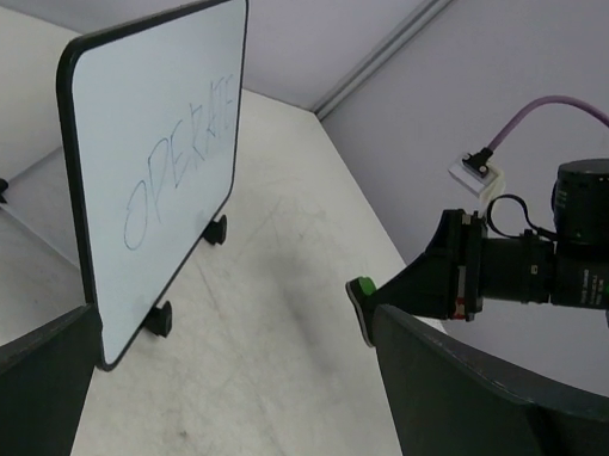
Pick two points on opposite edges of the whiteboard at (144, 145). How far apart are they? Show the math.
Real size ≈ 21.7 cm
Edges: (129, 344), (154, 16)
Apparent size = √((154 − 129)² + (344 − 16)²) = 329 px
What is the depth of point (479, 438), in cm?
8.5
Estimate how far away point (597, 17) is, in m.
0.699
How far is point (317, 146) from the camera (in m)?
0.870
